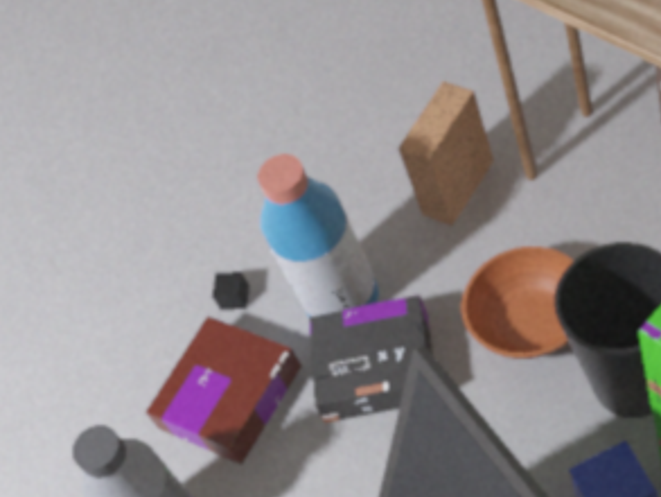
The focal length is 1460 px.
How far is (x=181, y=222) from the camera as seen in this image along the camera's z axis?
3.727 ft

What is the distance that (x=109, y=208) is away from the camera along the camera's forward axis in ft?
3.815

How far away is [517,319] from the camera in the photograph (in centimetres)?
100.3

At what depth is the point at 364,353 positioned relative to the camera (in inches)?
39.05

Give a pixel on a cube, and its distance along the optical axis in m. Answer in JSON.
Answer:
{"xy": [231, 290], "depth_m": 1.062}

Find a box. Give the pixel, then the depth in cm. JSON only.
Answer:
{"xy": [447, 152], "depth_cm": 102.1}

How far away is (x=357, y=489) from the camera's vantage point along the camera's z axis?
0.968m
